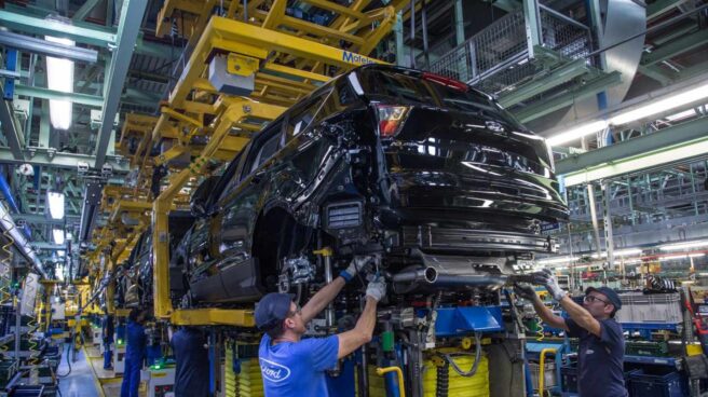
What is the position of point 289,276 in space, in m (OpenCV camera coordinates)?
(-0.39, 0.47, 3.08)

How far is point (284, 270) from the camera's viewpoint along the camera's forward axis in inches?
124

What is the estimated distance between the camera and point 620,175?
22.5 feet

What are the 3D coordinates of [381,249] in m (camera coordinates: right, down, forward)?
(0.14, 0.26, 2.58)

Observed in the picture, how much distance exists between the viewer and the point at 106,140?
6.06 meters

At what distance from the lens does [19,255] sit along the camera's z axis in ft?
41.9

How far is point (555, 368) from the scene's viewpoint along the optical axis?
7.31m

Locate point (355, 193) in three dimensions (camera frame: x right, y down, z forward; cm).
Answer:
(1, -2, 262)

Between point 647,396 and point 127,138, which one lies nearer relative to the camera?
point 647,396

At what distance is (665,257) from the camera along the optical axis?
13.5m

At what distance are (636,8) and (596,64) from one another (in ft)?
3.64

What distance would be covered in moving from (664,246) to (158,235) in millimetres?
12772

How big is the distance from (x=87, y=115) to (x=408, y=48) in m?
6.67

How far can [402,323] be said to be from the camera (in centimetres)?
253

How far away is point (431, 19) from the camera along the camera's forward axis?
755 cm

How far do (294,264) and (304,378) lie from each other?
34.3 inches

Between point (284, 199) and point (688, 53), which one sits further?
point (688, 53)

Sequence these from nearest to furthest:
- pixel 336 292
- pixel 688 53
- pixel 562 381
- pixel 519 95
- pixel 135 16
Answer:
pixel 336 292 → pixel 135 16 → pixel 519 95 → pixel 562 381 → pixel 688 53

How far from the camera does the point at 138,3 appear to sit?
3.28 metres

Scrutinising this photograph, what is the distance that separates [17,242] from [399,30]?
28.6 ft

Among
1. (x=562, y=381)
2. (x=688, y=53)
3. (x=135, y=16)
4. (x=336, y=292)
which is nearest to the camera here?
(x=336, y=292)

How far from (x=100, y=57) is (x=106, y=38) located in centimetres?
145

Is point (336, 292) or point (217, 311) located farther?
point (217, 311)
